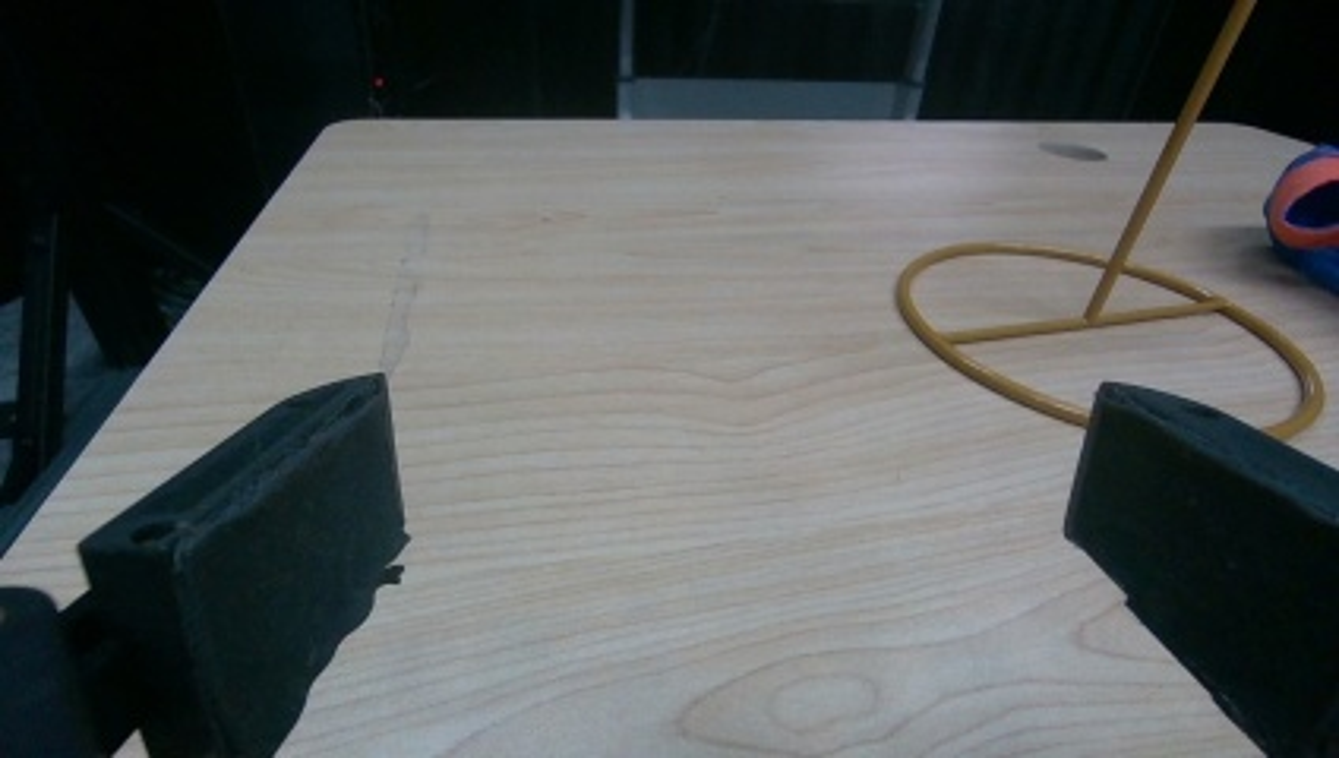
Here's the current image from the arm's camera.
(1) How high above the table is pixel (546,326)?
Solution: Roughly 0.0 cm
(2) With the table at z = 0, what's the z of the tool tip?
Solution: Roughly 6.9 cm
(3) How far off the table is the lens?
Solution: Roughly 13.8 cm
